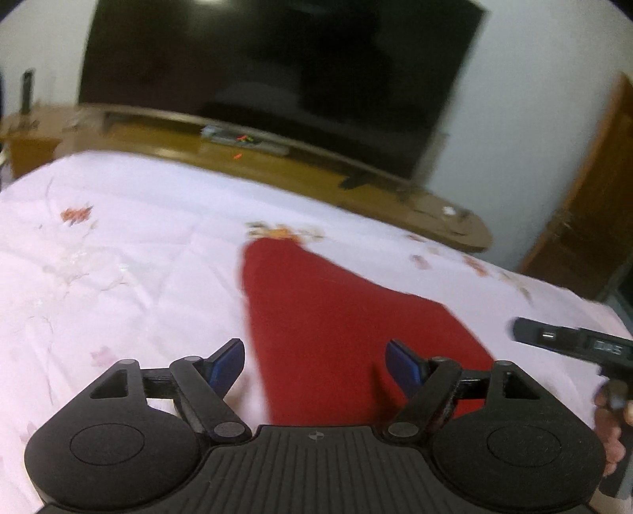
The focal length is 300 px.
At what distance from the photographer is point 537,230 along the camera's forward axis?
4.095 feet

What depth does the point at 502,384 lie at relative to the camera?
7.2cm

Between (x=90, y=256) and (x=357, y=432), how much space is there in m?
0.263

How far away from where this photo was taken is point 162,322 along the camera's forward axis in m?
0.196

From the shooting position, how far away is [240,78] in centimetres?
64.4

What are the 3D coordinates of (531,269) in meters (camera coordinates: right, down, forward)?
(1.115, -0.005, 1.246)

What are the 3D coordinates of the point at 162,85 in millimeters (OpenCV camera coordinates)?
(-437, -518, 617)

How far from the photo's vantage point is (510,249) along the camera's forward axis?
1.327 metres

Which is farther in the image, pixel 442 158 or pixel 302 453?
pixel 442 158

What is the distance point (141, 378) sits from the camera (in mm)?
76

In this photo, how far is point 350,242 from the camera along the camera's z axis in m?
0.392

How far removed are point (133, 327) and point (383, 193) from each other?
0.835 meters

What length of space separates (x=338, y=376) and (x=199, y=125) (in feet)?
2.708

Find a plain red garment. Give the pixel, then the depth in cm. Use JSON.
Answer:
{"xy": [348, 328], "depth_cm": 23.8}

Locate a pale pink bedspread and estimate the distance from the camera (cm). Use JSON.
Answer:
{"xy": [119, 245], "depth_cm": 23.0}

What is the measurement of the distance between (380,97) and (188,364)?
2.704 ft

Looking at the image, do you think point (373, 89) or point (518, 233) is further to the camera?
point (518, 233)

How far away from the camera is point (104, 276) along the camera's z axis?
0.652 feet

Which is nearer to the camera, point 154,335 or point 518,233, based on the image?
point 154,335
